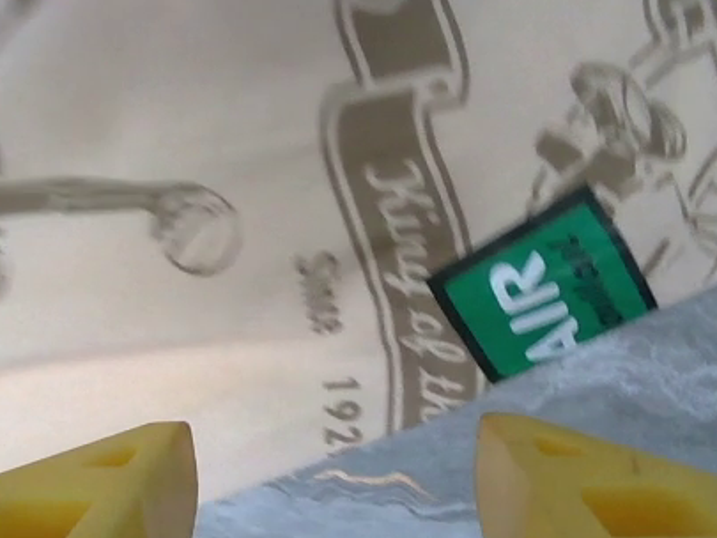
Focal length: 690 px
[request] What is the fingertip distance to the green label near (539,282)? Use meters. Round it. Digits only.
[reply] 0.06
